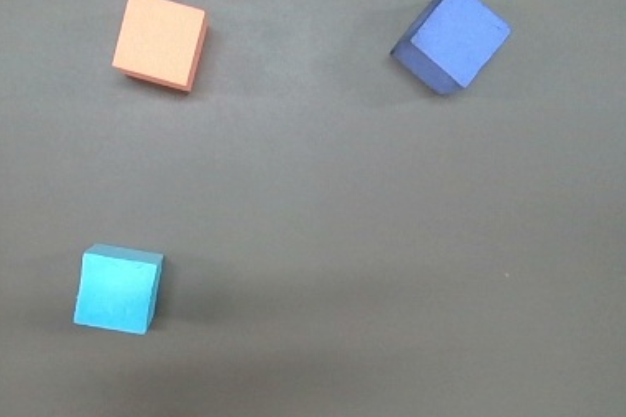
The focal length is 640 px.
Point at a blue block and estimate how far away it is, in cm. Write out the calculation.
Pixel: (455, 33)
Endpoints: (419, 79), (483, 3)
Apparent span = √((483 − 419)² + (79 − 3)²) = 99 px
Actual span ≈ 7.6 cm
Depth = focal length × actual span / apparent span = 640 × 7.6 / 99 = 49.1 cm
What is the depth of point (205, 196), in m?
0.573
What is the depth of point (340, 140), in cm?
56.9
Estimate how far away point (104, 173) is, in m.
0.569
